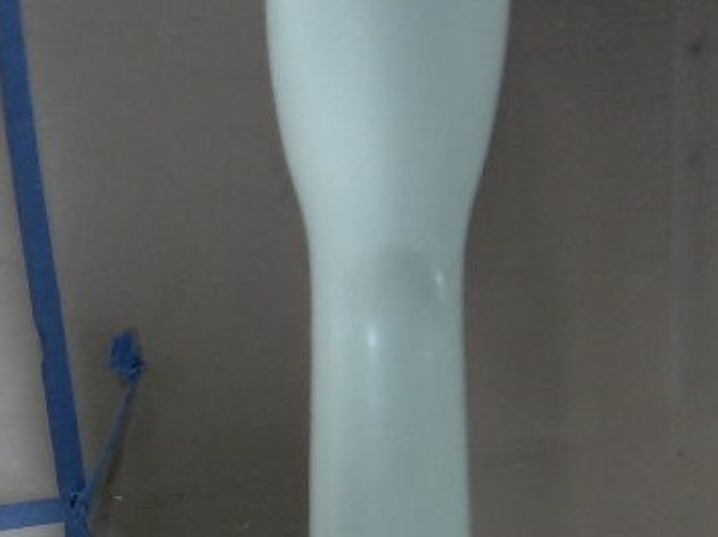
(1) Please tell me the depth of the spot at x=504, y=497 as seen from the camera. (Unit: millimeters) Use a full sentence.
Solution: The spot at x=504, y=497 is at a depth of 374 millimeters.
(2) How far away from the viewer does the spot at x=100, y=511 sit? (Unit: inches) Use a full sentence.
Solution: Looking through the camera, the spot at x=100, y=511 is about 13.7 inches away.
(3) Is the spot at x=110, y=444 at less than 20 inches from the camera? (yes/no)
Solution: Yes.
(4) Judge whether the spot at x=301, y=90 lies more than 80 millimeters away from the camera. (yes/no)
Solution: Yes.
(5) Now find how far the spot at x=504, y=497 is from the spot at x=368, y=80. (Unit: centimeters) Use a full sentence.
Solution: The spot at x=504, y=497 lies at a distance from the spot at x=368, y=80 of about 26.3 centimeters.
